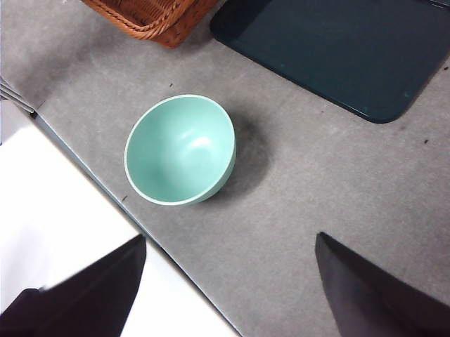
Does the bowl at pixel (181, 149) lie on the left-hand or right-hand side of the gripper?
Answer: Pretty sure it's left.
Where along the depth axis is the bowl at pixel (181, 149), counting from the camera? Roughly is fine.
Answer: Depth: 0.38 metres.
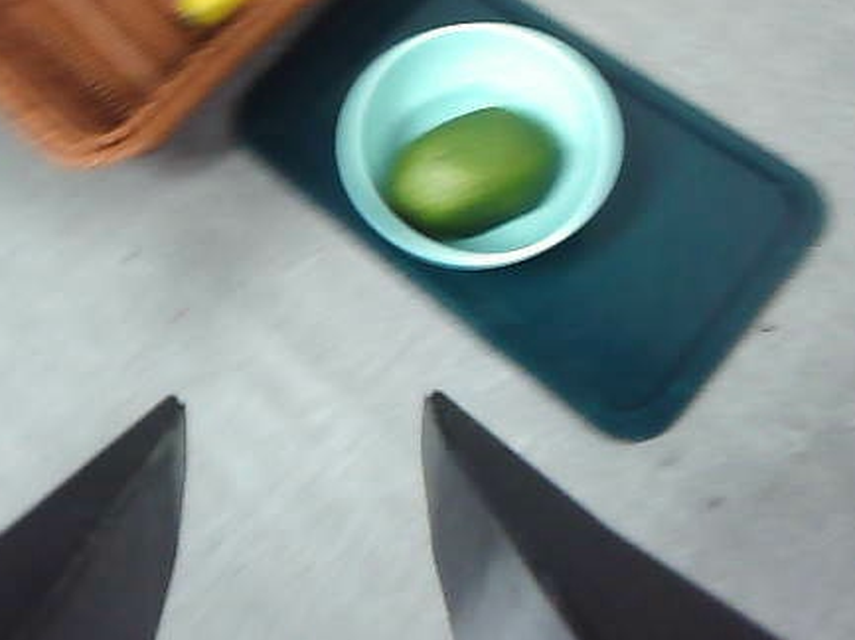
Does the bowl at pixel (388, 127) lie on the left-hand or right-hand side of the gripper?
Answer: Pretty sure it's right.
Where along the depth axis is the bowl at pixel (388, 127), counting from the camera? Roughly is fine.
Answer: Depth: 0.44 metres.
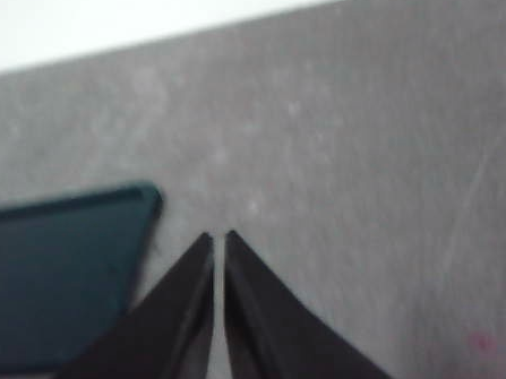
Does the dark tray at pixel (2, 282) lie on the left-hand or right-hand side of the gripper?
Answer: Pretty sure it's left.
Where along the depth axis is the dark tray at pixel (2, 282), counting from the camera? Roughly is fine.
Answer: Depth: 0.37 metres.
